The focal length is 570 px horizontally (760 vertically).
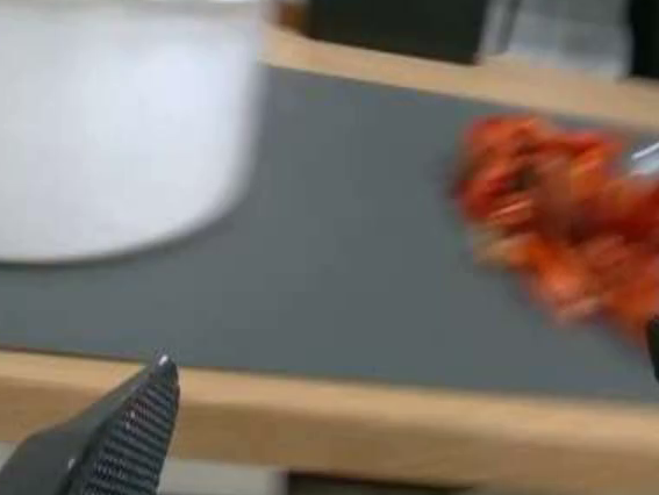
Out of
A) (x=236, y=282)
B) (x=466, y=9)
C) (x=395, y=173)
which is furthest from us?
(x=466, y=9)

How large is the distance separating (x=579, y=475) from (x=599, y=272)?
0.100 m

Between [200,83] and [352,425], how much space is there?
123mm

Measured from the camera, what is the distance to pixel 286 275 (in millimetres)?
259

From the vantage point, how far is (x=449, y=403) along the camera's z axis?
0.206 meters

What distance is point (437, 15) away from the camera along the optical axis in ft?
2.221

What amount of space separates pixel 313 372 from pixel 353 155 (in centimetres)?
19.8

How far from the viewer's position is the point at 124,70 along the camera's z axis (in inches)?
8.47

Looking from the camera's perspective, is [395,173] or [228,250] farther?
[395,173]

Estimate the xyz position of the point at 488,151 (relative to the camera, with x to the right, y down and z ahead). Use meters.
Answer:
(0.104, -0.047, 0.368)

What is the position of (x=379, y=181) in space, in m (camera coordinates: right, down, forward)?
(0.032, -0.031, 0.361)

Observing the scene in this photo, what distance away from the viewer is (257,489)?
3.660 feet

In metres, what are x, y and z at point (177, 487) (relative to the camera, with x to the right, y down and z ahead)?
(-0.296, 0.352, 1.103)

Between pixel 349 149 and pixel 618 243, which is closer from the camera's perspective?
pixel 618 243

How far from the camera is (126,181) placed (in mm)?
235

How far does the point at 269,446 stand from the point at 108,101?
0.112 meters

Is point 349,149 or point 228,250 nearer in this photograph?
point 228,250

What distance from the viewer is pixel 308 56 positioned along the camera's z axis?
612 millimetres

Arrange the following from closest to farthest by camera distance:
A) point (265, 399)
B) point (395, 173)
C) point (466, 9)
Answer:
1. point (265, 399)
2. point (395, 173)
3. point (466, 9)

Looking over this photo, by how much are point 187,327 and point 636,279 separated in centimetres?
21.5

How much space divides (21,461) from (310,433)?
122 millimetres

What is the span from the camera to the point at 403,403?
0.667 feet

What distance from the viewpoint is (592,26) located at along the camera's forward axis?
2378 millimetres
